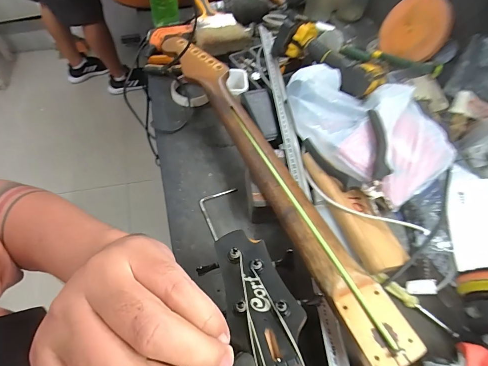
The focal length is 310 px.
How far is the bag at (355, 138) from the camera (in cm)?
48.4
